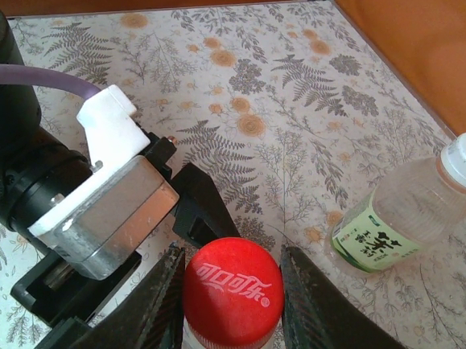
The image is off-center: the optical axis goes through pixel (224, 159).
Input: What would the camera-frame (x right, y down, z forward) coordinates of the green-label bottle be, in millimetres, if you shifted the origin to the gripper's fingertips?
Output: 139, 17, 154
